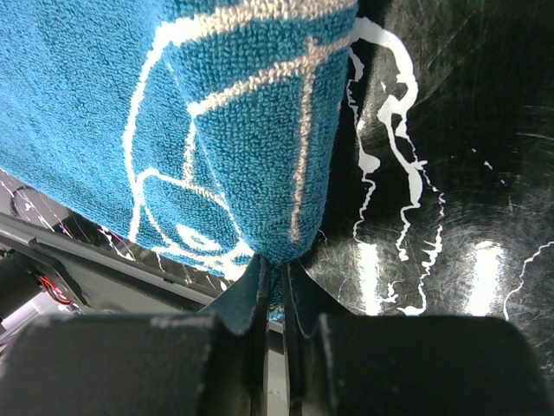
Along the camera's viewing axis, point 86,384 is 3.0 centimeters out.
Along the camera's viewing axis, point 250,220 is 11.7 centimeters out.
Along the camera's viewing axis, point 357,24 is 8.6 centimeters out.
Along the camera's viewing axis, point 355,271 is 14.1 centimeters out.
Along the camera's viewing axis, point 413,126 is 9.4 centimeters out.
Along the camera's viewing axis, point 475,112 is 8.4 centimeters out.
